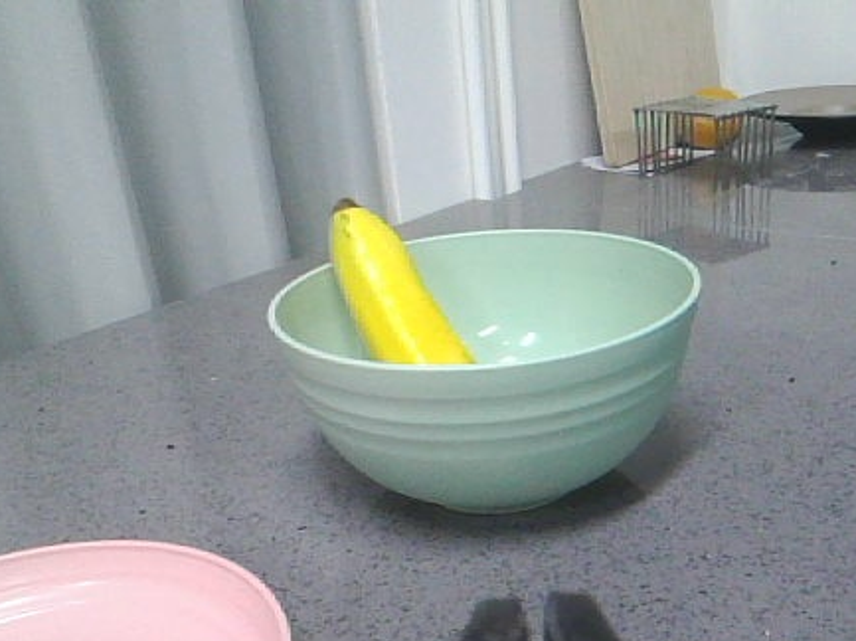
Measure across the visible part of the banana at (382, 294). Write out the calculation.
Physical span ≈ 3.8 cm
Edges: (352, 313), (418, 274)
Span in pixels = √((418 - 352)² + (313 - 274)²) = 77 px
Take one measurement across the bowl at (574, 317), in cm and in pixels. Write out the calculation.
Physical span ≈ 16.5 cm
Edges: (289, 370), (679, 370)
Span in pixels = 679 - 289 = 390 px
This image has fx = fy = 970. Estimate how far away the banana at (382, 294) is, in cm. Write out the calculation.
Distance from the camera = focal length · physical span / span in pixels = 970 · 3.8 / 77 = 47.9 cm
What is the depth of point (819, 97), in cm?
128.8
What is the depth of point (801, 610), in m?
0.38
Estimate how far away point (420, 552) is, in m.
0.42
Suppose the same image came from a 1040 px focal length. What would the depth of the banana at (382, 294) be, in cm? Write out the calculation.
Distance from the camera = focal length · physical span / span in pixels = 1040 · 3.8 / 77 = 51.3 cm
